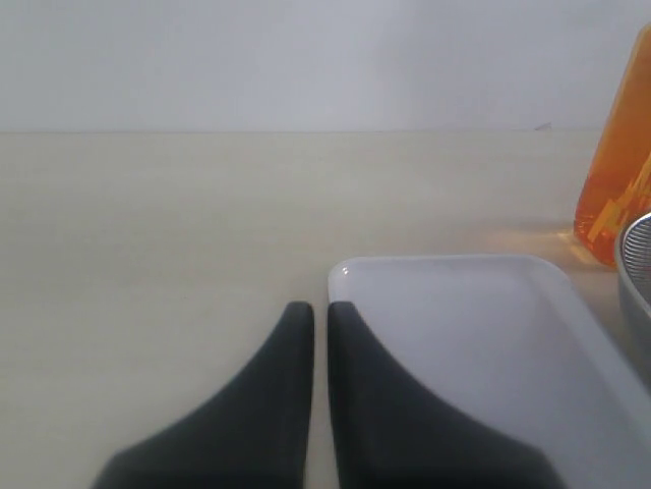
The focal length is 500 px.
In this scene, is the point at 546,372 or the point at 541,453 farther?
the point at 546,372

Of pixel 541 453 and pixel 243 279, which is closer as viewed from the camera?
pixel 541 453

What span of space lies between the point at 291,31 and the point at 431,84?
0.613ft

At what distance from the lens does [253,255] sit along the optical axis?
0.442 meters

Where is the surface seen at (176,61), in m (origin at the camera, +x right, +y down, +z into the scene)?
(-0.176, -0.191, 0.602)

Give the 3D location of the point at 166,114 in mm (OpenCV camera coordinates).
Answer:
(-200, -136, 641)

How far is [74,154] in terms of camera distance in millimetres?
595

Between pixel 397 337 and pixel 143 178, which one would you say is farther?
pixel 143 178

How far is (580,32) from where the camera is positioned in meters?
0.602

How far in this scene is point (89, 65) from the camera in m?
0.599

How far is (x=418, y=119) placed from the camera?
2.175 ft

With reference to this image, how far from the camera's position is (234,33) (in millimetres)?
585

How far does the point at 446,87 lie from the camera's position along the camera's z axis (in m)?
0.637

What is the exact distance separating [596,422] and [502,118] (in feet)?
1.477

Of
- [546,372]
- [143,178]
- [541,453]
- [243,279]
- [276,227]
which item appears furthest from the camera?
[143,178]

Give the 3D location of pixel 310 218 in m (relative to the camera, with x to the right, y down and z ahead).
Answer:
(-0.013, -0.003, 0.493)

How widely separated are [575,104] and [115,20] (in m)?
0.575

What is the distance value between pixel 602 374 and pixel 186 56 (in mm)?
528

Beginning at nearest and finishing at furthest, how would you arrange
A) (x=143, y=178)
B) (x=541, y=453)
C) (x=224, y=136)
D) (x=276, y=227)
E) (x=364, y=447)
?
(x=364, y=447) → (x=541, y=453) → (x=276, y=227) → (x=143, y=178) → (x=224, y=136)

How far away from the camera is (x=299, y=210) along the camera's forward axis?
1.657ft

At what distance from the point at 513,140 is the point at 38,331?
573 millimetres

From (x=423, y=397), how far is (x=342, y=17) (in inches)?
22.37

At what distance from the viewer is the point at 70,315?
0.374m
